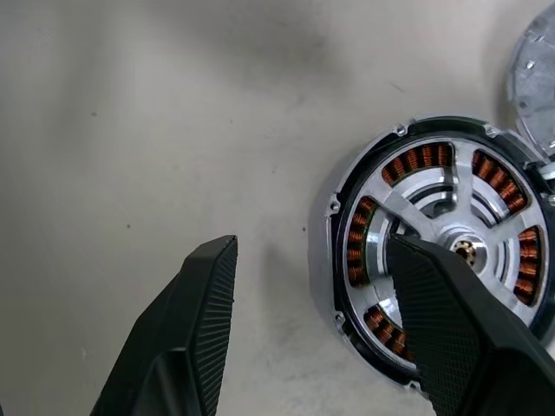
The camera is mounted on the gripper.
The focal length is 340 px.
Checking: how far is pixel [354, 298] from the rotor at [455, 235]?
Around 1.6 inches.
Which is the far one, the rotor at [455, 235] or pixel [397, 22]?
Pixel [397, 22], I'd say.
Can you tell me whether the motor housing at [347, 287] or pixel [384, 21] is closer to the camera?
I'd say the motor housing at [347, 287].
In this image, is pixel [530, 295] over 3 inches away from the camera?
Yep.
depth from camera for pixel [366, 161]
Roughly 4.9 inches from the viewpoint.
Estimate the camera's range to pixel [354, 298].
About 4.7 inches from the camera.
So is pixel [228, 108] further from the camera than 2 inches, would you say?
Yep.
